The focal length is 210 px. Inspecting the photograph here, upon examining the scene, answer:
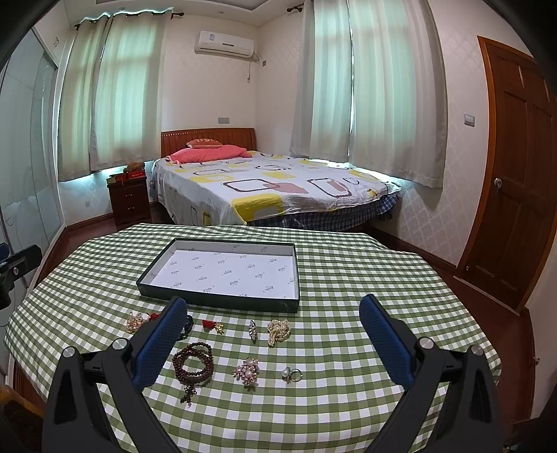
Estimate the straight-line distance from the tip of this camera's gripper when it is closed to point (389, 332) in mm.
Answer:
73

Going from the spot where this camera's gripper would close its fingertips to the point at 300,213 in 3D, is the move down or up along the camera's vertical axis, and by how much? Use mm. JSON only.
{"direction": "up", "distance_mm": 154}

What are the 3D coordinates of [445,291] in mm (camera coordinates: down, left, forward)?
(136, -455, 406)

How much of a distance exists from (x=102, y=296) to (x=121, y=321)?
111 millimetres

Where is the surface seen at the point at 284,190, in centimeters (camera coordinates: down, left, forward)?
(-22.0, -5.9, 93.9)

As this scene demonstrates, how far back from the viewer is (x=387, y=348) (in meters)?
0.074

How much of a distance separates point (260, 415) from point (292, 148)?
2479 mm

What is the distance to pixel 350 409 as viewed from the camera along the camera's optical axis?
0.664 feet

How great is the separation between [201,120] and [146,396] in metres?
2.964

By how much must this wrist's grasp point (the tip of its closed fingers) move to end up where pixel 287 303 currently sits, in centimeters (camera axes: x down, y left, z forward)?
(7.6, -2.7, 23.6)

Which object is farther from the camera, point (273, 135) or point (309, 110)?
point (273, 135)

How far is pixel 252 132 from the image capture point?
2.881 m

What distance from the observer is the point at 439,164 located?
1.143 meters

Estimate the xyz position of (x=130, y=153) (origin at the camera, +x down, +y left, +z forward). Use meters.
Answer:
(-1.006, 1.642, 1.936)

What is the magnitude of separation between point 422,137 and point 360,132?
575mm

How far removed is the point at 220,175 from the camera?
1.237 m

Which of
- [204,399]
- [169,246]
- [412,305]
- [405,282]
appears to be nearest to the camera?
[204,399]

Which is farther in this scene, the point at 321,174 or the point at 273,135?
the point at 273,135

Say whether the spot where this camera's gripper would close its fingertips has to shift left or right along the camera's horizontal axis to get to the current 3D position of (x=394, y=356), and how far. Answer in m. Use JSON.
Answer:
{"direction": "right", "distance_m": 0.049}

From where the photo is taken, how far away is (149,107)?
6.013ft

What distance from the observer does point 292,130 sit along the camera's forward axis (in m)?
2.207

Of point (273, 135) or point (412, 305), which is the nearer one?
point (412, 305)

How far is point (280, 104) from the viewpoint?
7.712ft

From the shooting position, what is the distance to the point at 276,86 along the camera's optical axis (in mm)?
2296

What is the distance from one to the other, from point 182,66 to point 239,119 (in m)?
1.179

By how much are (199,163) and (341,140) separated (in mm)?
1390

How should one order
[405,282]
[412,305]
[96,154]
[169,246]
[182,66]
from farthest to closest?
[182,66]
[96,154]
[169,246]
[405,282]
[412,305]
